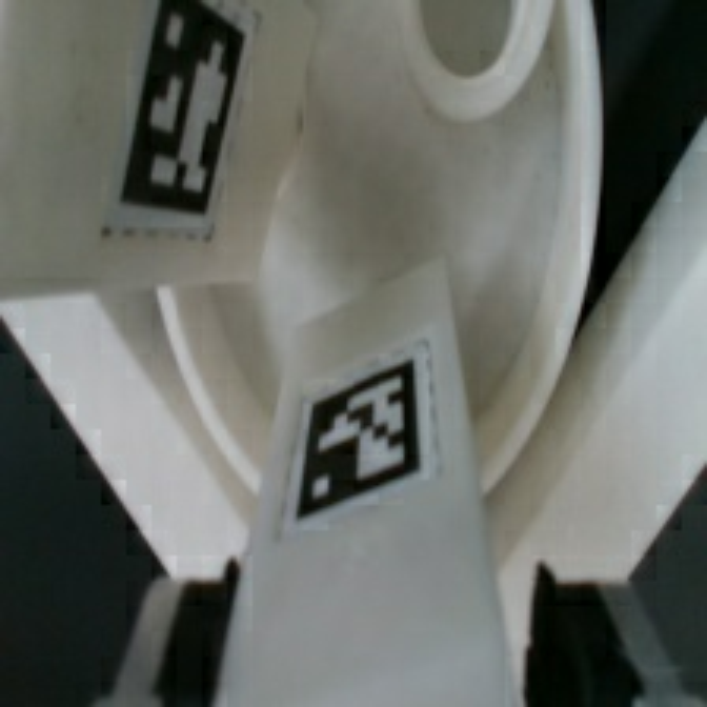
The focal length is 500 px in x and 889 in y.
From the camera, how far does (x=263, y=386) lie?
0.136 metres

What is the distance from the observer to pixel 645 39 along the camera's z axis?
0.123 meters

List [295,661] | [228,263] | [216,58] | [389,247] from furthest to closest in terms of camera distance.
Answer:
[389,247] → [228,263] → [216,58] → [295,661]

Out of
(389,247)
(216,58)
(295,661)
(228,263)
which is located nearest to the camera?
(295,661)

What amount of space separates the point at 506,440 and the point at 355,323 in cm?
3.7

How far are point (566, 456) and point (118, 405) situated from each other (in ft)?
0.349

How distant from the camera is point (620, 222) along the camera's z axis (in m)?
0.128

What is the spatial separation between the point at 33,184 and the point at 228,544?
0.244 ft

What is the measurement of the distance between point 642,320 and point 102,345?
0.125 m

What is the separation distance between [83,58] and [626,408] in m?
0.104

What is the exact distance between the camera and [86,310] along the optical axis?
12.3cm

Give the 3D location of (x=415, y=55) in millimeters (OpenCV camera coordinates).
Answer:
(12, -35, 107)

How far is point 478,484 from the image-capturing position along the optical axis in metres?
0.067

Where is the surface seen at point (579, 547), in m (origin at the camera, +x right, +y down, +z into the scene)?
(0.049, 0.025, 0.111)

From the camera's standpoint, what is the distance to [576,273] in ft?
0.341

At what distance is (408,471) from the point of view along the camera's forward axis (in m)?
0.073

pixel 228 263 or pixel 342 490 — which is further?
pixel 228 263

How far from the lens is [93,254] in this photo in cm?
7.3

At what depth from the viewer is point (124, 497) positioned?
0.127 metres

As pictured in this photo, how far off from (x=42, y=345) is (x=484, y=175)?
0.113 metres

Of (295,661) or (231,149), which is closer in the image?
(295,661)

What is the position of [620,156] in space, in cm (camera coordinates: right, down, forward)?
(6.6, -2.7, 12.7)
